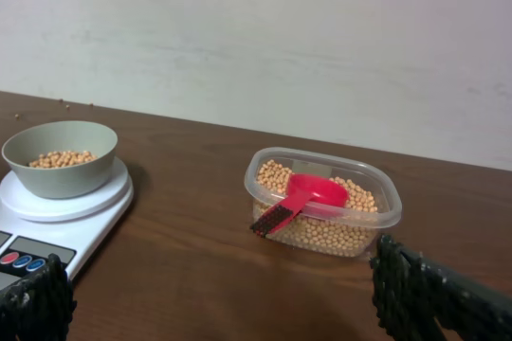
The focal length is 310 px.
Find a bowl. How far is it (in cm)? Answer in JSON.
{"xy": [61, 183], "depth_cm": 31.1}
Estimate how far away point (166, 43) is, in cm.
57.9
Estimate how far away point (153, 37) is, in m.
0.578
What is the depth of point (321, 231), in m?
0.316
